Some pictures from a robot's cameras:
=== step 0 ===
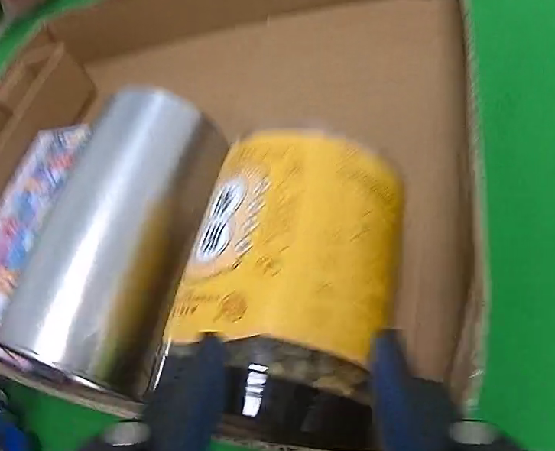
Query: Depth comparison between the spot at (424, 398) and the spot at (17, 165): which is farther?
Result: spot at (17, 165)
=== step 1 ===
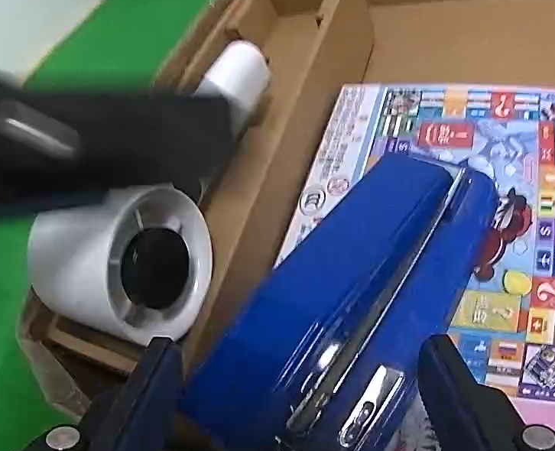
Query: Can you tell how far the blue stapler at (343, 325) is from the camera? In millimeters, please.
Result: 136
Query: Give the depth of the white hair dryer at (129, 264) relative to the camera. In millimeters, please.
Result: 145
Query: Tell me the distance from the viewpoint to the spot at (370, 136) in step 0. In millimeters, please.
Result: 278
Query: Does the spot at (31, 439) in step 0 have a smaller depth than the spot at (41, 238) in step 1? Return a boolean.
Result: False
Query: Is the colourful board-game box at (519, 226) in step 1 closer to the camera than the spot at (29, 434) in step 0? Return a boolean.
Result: True
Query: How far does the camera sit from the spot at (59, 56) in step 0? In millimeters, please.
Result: 395
